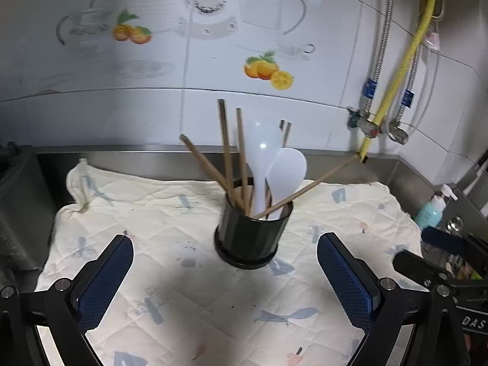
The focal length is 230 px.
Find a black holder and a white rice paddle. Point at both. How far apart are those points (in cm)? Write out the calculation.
Black holder: at (245, 242), depth ≈ 31.5 cm
White rice paddle: at (286, 173), depth ≈ 33.4 cm
Offset across the image ≈ 11.6 cm
Depth offset = 33.4 - 31.5 = 1.9 cm
Total distance = sqrt(offset across the image^2 + depth offset^2) = sqrt(11.6^2 + 1.9^2) = 11.8 cm
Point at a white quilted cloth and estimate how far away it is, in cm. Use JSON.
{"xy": [189, 323], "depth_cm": 25.4}
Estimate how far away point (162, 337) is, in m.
0.229
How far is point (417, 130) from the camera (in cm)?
49.0
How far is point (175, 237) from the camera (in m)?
0.376
